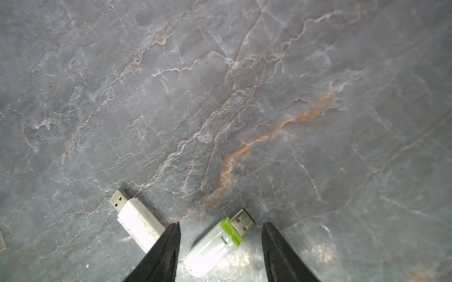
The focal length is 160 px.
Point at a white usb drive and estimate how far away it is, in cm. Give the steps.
Position in the image: (223, 238)
Edge pixels: (187, 268), (250, 216)
Apparent size = sqrt((250 - 187)**2 + (268 - 216)**2) = 82 px
Real size ~ 5.3 cm
Depth = focal length * real size / apparent size = 160 * 5.3 / 82 = 10.3 cm
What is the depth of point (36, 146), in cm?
14.2
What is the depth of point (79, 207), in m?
0.133
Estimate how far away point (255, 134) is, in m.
0.099
